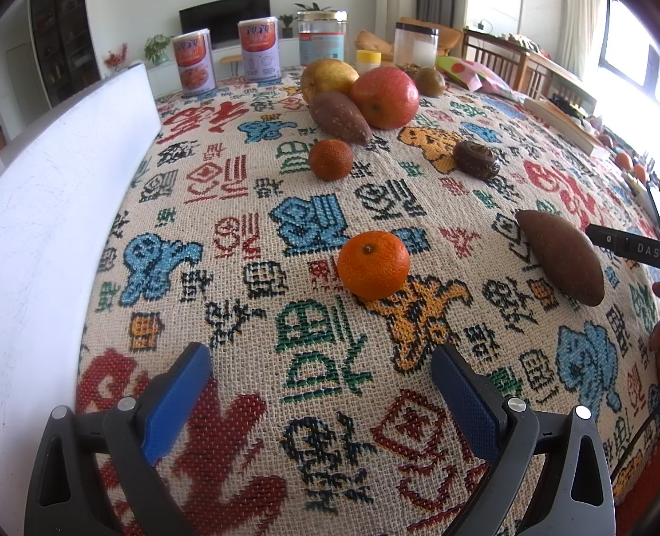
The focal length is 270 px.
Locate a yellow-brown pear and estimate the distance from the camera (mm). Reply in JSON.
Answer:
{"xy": [326, 76], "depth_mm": 231}

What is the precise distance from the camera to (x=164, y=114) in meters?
0.310

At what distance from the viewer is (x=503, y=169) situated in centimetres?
22.0

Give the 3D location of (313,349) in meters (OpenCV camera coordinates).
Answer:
(-0.007, 0.035, 0.115)

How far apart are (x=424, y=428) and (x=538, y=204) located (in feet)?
0.700

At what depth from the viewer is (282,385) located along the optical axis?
105 millimetres

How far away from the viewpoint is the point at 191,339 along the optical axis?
0.115 metres

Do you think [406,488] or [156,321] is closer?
[406,488]

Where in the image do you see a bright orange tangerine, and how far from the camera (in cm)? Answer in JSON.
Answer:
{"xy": [373, 264], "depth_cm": 11.6}

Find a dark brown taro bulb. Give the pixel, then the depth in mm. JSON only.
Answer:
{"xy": [476, 160], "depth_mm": 191}

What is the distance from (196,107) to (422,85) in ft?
1.102

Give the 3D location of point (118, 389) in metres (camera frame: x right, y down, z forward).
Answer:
(-0.103, 0.060, 0.094)

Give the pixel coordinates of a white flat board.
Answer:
(51,224)

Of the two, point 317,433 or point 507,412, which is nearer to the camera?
point 507,412

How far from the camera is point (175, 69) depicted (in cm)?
177.6

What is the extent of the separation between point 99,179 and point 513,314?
0.287 m

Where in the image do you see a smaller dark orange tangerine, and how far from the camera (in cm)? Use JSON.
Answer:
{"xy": [330, 160], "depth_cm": 17.1}

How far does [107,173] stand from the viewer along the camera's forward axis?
154 mm

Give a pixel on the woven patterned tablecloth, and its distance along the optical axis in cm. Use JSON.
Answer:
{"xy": [277, 206], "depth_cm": 17.1}

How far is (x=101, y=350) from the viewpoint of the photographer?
0.105 meters

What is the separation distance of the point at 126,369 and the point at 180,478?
6.0cm

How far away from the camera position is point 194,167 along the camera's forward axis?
0.676ft

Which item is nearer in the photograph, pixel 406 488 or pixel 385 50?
pixel 406 488
